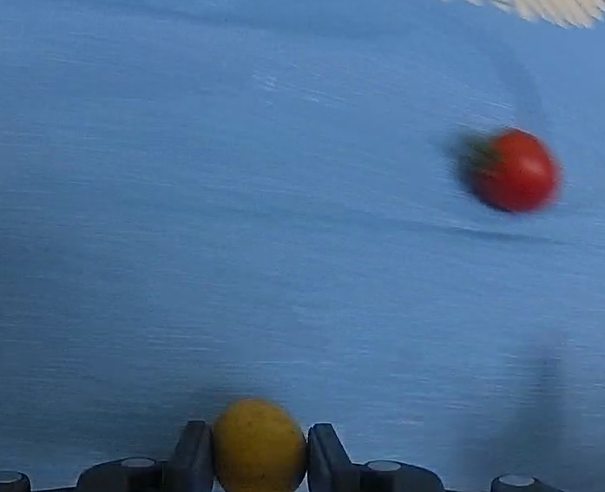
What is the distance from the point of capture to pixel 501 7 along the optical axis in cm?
27.4

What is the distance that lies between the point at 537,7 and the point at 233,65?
16.9 centimetres

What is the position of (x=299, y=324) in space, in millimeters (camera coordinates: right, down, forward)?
(-1, 26, 198)

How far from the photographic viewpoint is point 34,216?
18.6cm

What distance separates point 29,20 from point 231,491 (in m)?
0.183

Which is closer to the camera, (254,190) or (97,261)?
(97,261)

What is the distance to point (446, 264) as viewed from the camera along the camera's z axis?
22.0cm

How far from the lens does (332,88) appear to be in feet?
0.758

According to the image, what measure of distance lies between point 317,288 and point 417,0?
146mm

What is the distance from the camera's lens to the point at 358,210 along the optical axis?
217 mm

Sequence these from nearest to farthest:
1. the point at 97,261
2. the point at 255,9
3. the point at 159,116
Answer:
the point at 97,261 < the point at 159,116 < the point at 255,9

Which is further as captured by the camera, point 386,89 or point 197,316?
point 386,89

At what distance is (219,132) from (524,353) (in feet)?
0.453

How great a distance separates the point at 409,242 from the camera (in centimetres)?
21.9

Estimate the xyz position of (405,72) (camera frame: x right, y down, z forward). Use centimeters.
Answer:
(4.3, -7.2, 24.4)

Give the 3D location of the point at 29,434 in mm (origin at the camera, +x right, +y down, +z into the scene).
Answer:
(-82, 56, 164)

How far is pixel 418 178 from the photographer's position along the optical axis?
0.750 ft

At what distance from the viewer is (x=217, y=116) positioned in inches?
8.43

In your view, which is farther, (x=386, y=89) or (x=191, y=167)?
(x=386, y=89)

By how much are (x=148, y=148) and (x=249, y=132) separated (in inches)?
1.42

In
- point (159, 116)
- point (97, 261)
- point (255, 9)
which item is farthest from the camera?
point (255, 9)

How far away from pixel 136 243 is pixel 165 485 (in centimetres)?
10.7

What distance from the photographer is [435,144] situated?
0.774 ft
